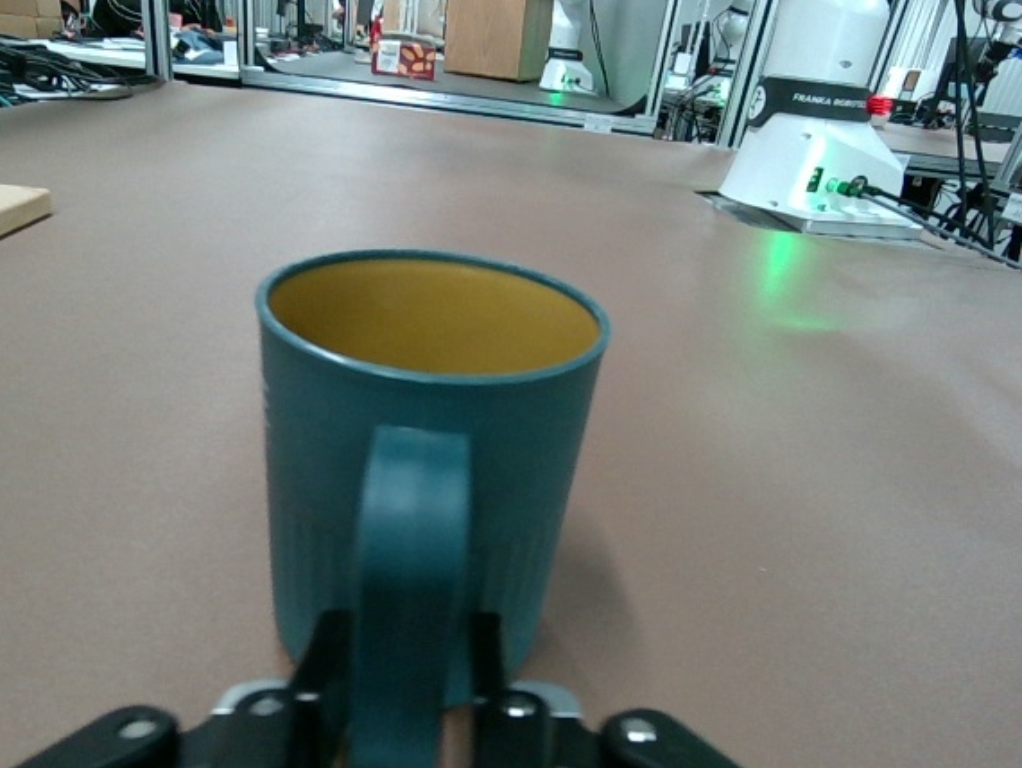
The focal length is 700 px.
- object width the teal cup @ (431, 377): 0.067 meters
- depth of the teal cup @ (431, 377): 0.121 meters
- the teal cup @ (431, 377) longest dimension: 0.117 meters
